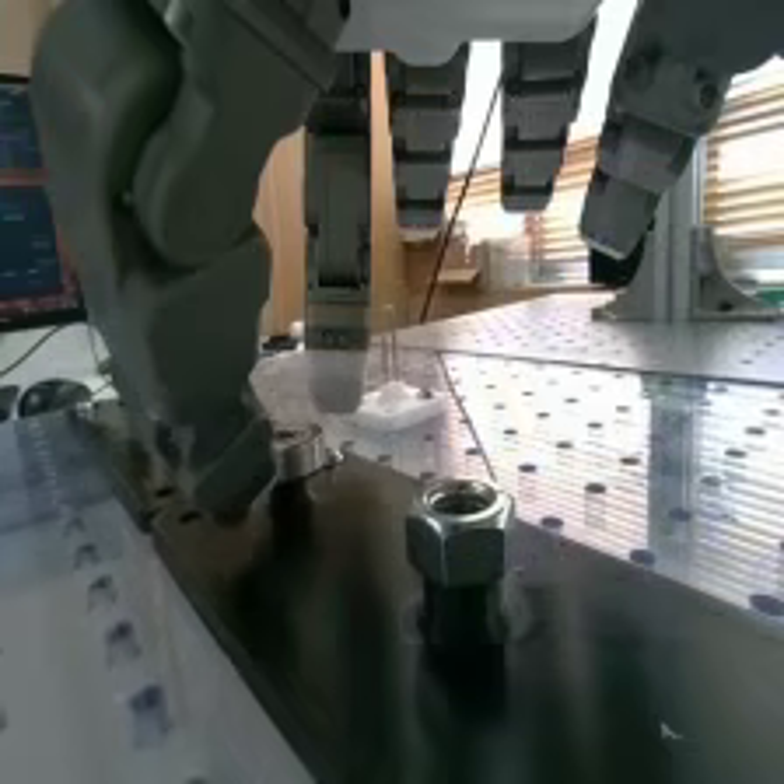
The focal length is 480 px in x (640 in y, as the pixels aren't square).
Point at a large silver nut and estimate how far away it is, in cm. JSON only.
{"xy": [456, 533], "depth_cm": 8.2}
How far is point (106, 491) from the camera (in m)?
0.189
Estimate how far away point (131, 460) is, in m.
0.194
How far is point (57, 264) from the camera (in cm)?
83.1
